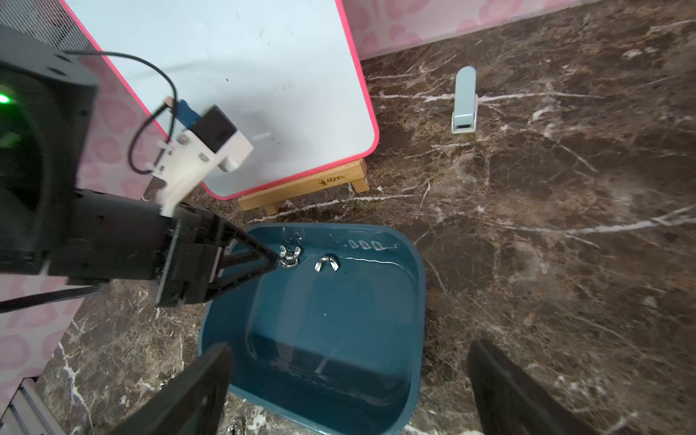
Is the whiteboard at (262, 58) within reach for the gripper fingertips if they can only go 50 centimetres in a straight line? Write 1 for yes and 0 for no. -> 1
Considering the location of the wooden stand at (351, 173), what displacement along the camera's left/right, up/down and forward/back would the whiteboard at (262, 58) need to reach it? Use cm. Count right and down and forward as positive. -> 9.6, 10.7, 3.9
